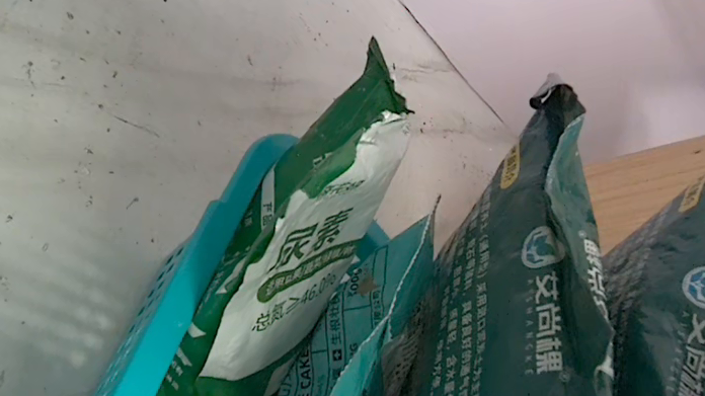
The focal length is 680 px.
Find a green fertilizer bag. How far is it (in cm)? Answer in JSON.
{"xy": [355, 145], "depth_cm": 24.5}
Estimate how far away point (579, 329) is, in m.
0.224
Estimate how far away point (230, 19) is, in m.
0.473
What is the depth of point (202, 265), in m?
0.285
